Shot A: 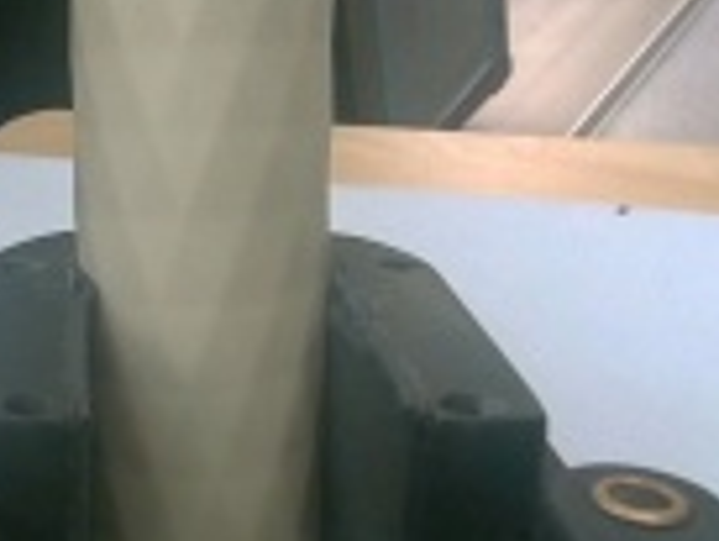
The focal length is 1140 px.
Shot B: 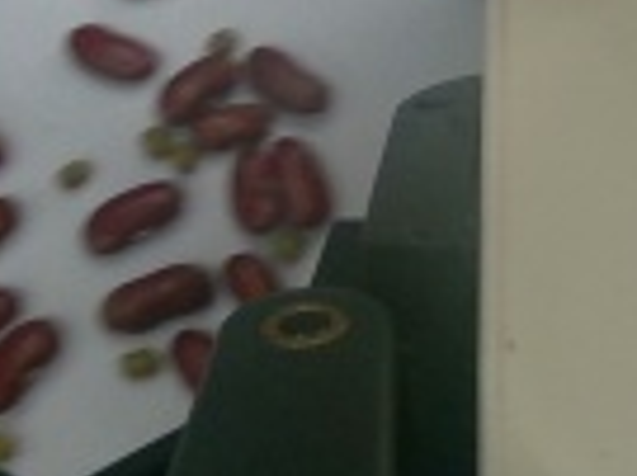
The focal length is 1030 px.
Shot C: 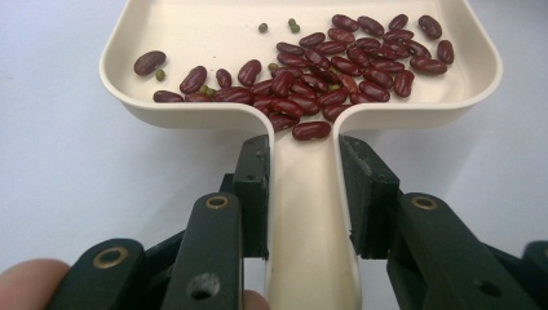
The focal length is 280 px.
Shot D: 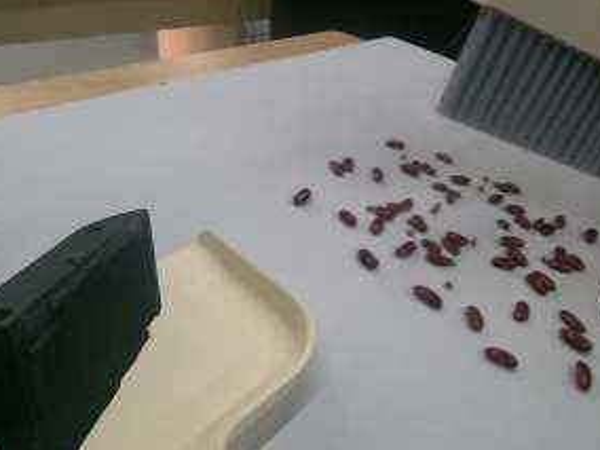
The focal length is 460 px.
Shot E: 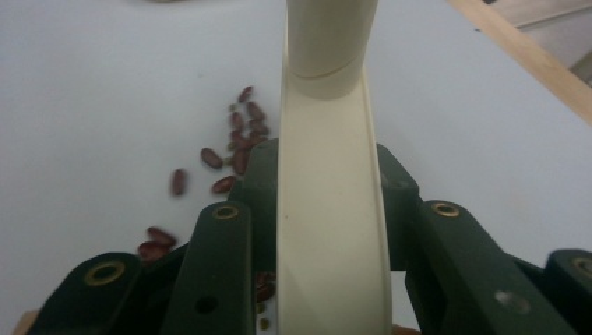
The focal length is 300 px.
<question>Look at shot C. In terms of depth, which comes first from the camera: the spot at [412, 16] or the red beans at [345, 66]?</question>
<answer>The red beans at [345, 66]</answer>
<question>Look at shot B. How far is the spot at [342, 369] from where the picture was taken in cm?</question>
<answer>7 centimetres</answer>
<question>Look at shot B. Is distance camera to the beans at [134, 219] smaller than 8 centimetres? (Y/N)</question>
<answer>N</answer>
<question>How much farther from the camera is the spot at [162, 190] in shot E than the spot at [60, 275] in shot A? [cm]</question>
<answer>7 centimetres</answer>
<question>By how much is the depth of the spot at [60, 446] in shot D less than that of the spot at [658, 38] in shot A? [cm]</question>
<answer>242 centimetres</answer>
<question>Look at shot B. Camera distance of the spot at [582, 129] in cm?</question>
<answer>8 centimetres</answer>
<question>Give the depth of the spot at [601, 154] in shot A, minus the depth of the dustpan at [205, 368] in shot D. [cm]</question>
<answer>34 centimetres</answer>
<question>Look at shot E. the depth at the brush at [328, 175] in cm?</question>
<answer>8 centimetres</answer>
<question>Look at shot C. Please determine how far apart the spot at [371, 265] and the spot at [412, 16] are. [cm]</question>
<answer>13 centimetres</answer>
